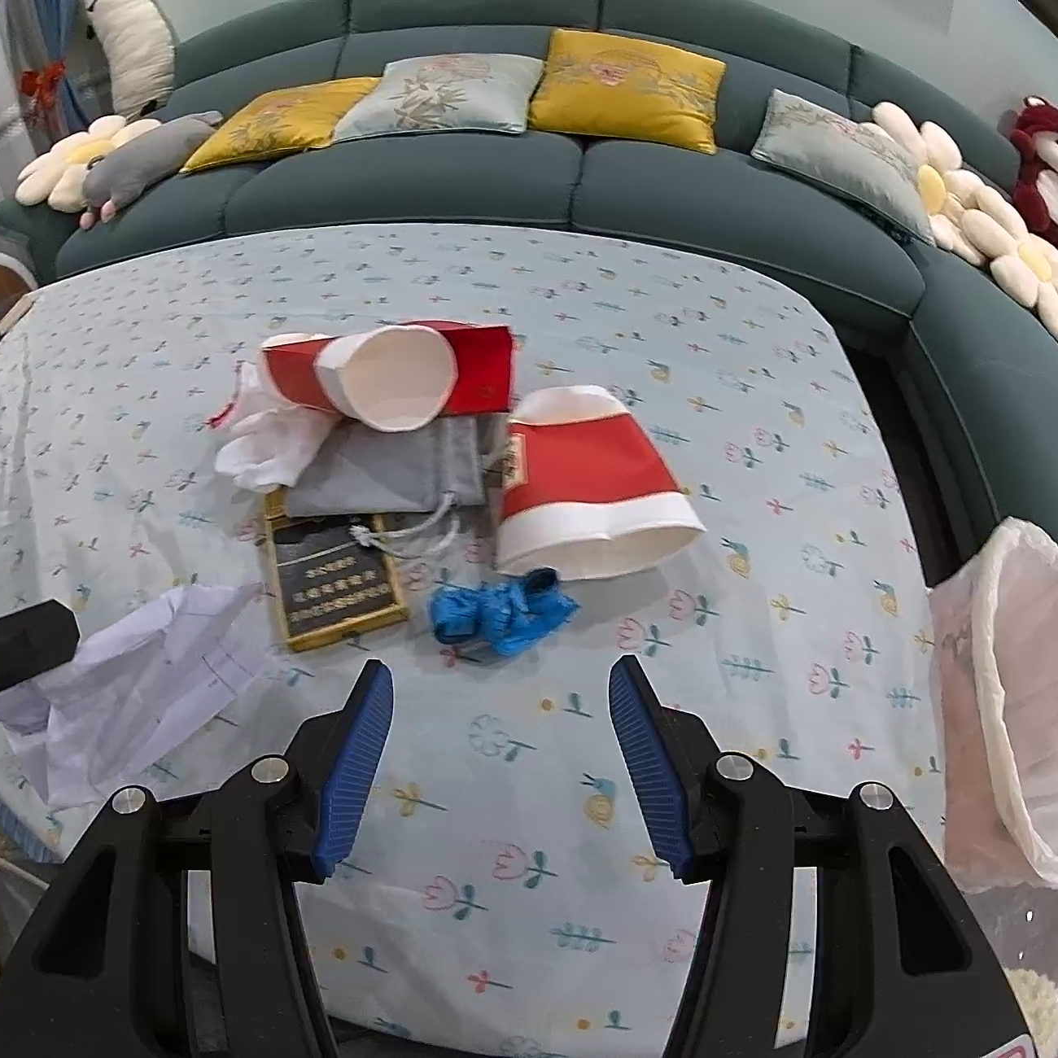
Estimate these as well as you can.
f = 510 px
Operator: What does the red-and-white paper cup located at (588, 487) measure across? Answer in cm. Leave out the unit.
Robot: 7.9
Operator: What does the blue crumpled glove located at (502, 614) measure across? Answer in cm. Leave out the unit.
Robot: 3.1
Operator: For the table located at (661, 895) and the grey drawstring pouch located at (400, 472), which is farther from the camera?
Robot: grey drawstring pouch
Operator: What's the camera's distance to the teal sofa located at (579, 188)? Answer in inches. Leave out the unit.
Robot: 27.1
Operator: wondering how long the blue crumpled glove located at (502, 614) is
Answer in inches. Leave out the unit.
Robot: 2.4
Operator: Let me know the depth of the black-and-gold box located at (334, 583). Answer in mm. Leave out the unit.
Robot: 212
